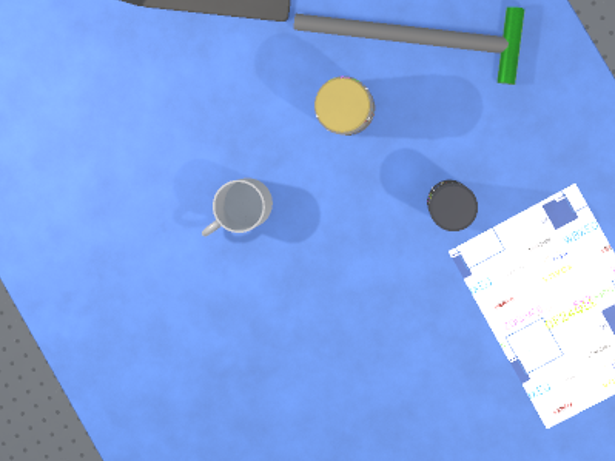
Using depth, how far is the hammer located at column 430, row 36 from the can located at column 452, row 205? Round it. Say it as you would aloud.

Twenty-six centimetres

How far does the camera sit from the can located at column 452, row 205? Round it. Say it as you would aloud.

One hundred twenty-six centimetres

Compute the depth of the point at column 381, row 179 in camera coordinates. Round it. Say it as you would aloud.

One hundred thirty-nine centimetres

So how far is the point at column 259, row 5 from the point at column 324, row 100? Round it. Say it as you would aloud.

Twenty-two centimetres

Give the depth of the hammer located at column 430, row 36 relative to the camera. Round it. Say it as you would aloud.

One hundred thirty-four centimetres

